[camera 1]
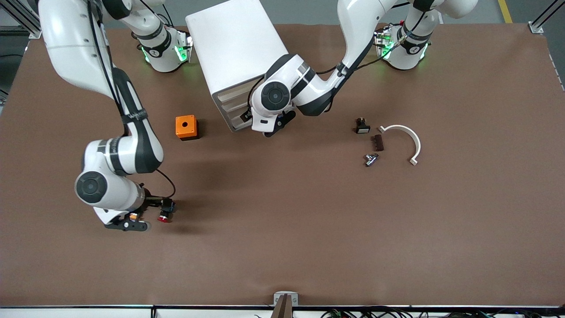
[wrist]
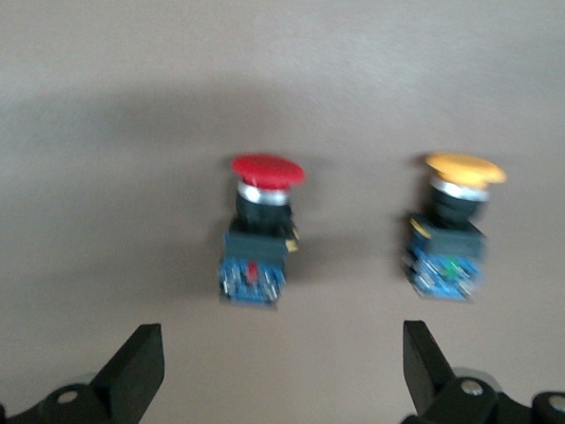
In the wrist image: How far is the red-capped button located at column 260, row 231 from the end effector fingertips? 65 mm
